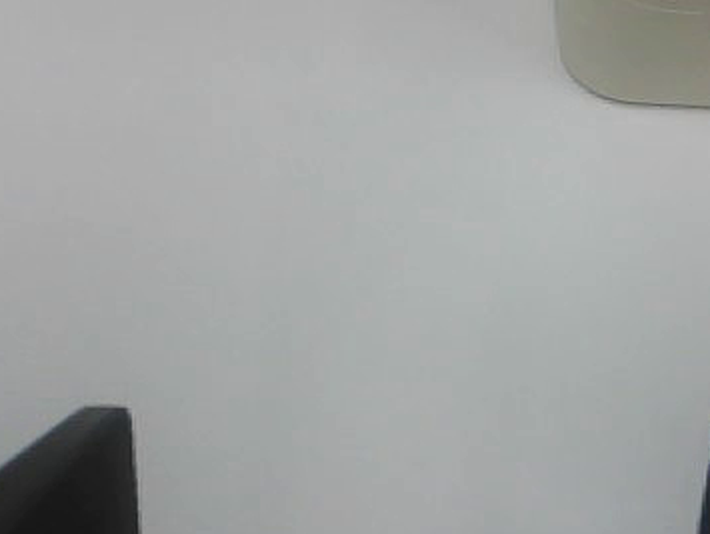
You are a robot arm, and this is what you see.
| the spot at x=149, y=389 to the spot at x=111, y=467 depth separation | 27.4 centimeters |
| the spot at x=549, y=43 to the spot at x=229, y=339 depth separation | 8.3 centimeters |
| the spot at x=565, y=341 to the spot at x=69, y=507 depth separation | 29.8 centimeters |
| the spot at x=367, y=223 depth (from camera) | 42.5 centimeters |
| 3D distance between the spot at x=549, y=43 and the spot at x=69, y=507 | 41.9 centimeters |
